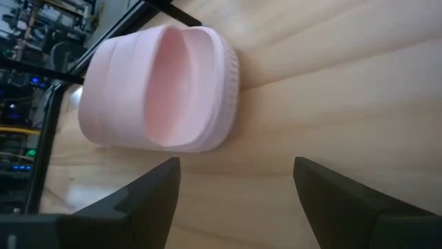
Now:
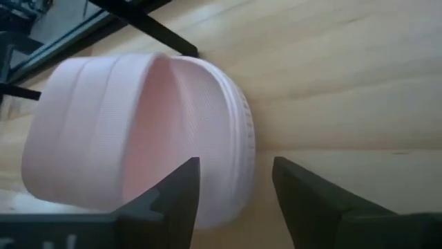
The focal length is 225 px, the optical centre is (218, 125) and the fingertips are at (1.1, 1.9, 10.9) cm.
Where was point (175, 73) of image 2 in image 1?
[185, 41]
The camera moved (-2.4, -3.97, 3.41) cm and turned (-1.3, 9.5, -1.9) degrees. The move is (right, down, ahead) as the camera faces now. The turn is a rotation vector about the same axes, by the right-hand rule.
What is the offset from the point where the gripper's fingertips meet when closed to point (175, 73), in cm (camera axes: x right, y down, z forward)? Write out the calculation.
Same point in image 1: (185, 41)
Lens distortion: small
Without the rotation = (185, 41) rotated by (1.3, -9.5, 1.9) degrees = (148, 30)
Shift in y = 30 - 73 = -43 px
Pixels from centre = 30 - 125 = -95 px
Depth = (focal length * move down - pixels from centre * move ahead) / shift = (225 * (-3.97) - (-95) * 3.41) / (-43) = (-893.25 - (-323.95)) / (-43) = -569.3 / (-43) = 13.2 cm
Right of the camera = (x - centre x) * depth / focal length = (175 - 218) * 13.2 / 225 = -2.5 cm
Down from the camera = (y - centre y) * depth / focal length = (73 - 125) * 13.2 / 225 = -3.1 cm
Offset = (right, down, depth) - fingertips = (-2.5, -3.1, 13.2) - (1.1, 1.9, 10.9) = (-3.6, -5.0, 2.3) cm
Between the fingers? no
